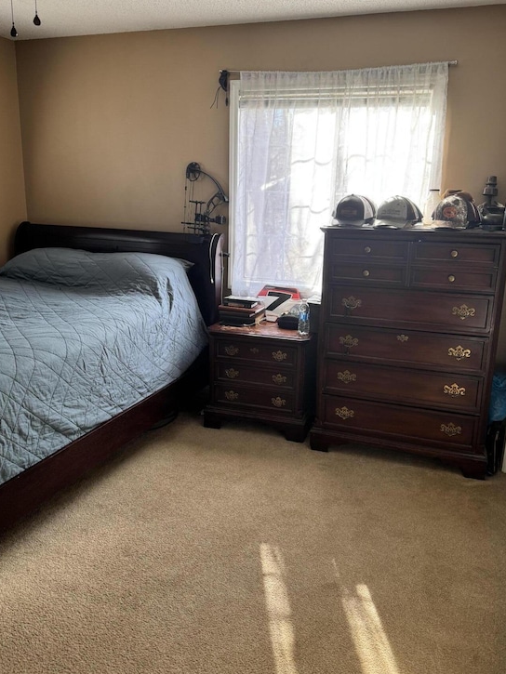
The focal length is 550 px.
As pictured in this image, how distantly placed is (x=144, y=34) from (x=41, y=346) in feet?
7.82

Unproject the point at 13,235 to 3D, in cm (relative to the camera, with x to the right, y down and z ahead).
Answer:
(-181, -77, 417)

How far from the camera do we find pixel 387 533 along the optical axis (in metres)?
2.32

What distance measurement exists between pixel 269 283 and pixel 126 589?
212 centimetres

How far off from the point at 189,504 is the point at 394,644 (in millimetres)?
1098

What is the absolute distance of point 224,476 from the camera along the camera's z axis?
9.11ft

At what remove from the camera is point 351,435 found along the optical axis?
2.98 metres

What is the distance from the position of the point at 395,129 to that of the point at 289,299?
117 centimetres

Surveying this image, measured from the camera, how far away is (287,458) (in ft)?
9.74

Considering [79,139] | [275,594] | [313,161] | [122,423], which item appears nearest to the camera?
[275,594]

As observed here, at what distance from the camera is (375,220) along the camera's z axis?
2.87 m

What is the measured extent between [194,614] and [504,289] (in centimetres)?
216

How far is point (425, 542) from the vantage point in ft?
7.41

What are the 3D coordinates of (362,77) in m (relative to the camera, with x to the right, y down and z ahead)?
(0.63, -1.50, 3.11)

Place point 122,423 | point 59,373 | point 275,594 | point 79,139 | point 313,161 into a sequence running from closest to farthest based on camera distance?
point 275,594
point 59,373
point 122,423
point 313,161
point 79,139

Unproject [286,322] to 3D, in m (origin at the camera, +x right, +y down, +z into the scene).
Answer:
(0.20, -0.09, 3.23)

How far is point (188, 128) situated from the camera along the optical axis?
362 cm

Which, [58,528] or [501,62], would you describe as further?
[501,62]

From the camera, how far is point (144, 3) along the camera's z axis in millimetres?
3045

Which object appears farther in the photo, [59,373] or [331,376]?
[331,376]

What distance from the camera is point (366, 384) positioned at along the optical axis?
2907mm

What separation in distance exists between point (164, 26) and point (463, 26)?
1829 mm

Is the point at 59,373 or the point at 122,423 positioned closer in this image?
the point at 59,373
